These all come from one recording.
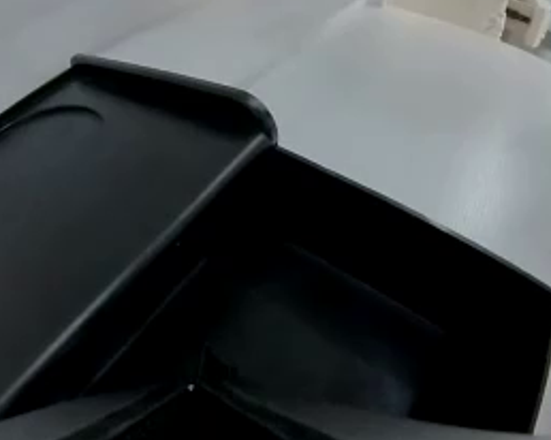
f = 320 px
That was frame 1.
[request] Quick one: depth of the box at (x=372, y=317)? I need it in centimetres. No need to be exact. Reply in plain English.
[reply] The z-distance from the camera to the box at (x=372, y=317) is 15 cm.
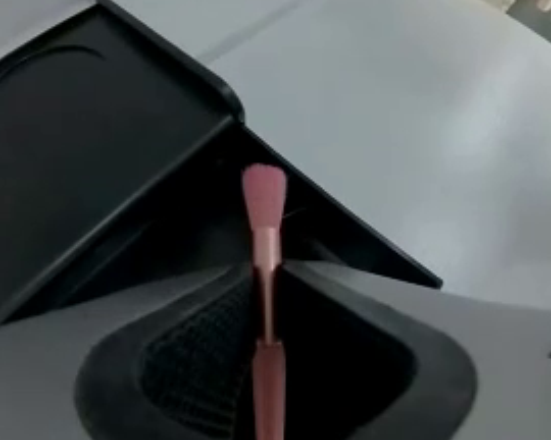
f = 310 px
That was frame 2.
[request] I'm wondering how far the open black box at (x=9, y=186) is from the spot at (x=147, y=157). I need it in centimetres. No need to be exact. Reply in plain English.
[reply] distance from the spot at (x=147, y=157) to the open black box at (x=9, y=186) is roughly 7 cm
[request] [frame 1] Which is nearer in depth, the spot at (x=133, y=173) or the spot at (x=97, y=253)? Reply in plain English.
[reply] In the comparison between the spot at (x=133, y=173) and the spot at (x=97, y=253), the closer to the camera is the spot at (x=97, y=253).
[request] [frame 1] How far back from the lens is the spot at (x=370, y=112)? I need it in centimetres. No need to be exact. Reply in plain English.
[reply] In camera coordinates, the spot at (x=370, y=112) has a depth of 26 cm.
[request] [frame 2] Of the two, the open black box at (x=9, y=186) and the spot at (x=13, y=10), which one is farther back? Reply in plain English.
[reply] Depth comparison of the open black box at (x=9, y=186) and the spot at (x=13, y=10): the farther is the spot at (x=13, y=10).
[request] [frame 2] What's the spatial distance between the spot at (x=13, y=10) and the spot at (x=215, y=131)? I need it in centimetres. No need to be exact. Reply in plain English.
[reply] The actual distance between the spot at (x=13, y=10) and the spot at (x=215, y=131) is close to 31 cm.
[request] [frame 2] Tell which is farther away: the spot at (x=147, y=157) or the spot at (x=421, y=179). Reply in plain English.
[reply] Comparing how far the spot at (x=147, y=157) and the spot at (x=421, y=179) are from the camera, the farther is the spot at (x=421, y=179).
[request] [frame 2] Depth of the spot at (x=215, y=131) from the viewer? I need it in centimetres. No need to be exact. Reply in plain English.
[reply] In camera coordinates, the spot at (x=215, y=131) has a depth of 14 cm.
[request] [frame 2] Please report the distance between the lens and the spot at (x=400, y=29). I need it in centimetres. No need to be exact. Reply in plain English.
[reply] Seen from the camera, the spot at (x=400, y=29) lies at a depth of 27 cm.
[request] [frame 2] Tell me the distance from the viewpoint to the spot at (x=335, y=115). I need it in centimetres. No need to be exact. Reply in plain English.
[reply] The spot at (x=335, y=115) appears at a camera distance of 23 cm.
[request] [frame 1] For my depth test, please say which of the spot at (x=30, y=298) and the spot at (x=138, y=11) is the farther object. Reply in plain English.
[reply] Looking at the spot at (x=30, y=298) and the spot at (x=138, y=11), the one further back is the spot at (x=138, y=11).
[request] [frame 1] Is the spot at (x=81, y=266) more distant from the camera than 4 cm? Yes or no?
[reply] Yes.
